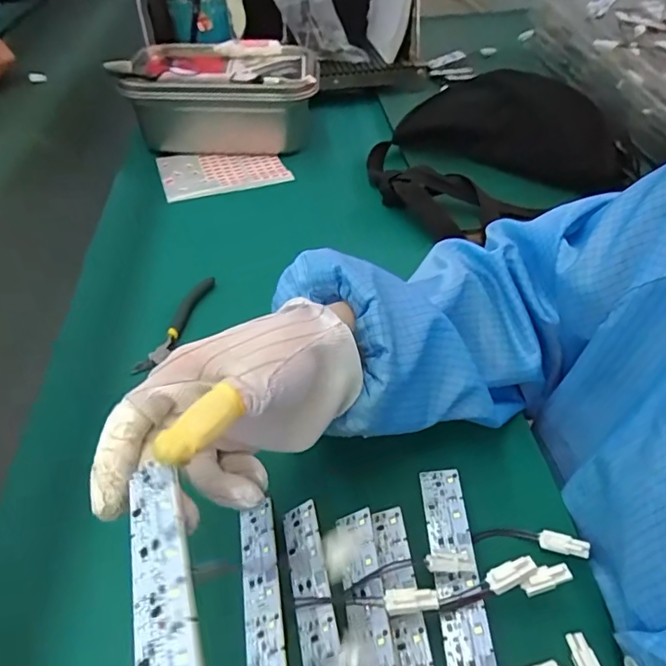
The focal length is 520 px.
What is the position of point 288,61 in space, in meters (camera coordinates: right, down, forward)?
(-0.061, -0.367, 0.721)

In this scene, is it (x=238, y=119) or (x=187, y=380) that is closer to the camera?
(x=187, y=380)

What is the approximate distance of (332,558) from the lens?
0.29 m

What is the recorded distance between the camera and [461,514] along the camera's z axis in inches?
12.40

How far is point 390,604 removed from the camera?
257 millimetres

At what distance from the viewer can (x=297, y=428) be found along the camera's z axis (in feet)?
0.92

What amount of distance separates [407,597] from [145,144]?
0.63 meters

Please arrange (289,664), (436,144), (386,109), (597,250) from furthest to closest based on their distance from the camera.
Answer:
(386,109)
(436,144)
(597,250)
(289,664)

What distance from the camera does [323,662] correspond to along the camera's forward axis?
255 millimetres

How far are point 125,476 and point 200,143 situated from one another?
1.829 ft

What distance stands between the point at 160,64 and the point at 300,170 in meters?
0.22

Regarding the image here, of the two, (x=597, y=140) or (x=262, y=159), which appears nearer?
(x=597, y=140)

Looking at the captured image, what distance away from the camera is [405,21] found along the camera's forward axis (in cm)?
82.0

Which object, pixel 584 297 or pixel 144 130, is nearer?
pixel 584 297

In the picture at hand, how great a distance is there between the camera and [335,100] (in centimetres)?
79.0

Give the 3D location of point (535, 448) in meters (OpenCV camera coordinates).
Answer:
(0.147, 0.084, 0.379)

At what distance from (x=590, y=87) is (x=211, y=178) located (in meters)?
0.60

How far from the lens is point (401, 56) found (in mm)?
853

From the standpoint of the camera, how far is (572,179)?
62.6cm

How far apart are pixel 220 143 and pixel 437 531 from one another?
0.57 metres

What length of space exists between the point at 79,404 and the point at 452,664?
14.54 inches

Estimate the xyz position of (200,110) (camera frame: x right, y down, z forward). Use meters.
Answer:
(-0.163, -0.272, 0.650)

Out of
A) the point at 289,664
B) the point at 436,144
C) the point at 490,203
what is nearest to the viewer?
the point at 289,664
